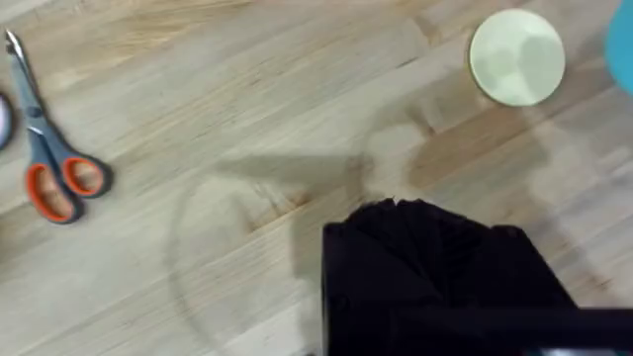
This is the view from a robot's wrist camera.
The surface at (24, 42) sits 0.39 m from the camera.
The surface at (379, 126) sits 0.41 m from the camera.
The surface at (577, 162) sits 0.42 m from the camera.
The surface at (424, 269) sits 0.15 m from the camera.
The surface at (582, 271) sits 0.42 m from the camera.
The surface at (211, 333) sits 0.39 m from the camera.
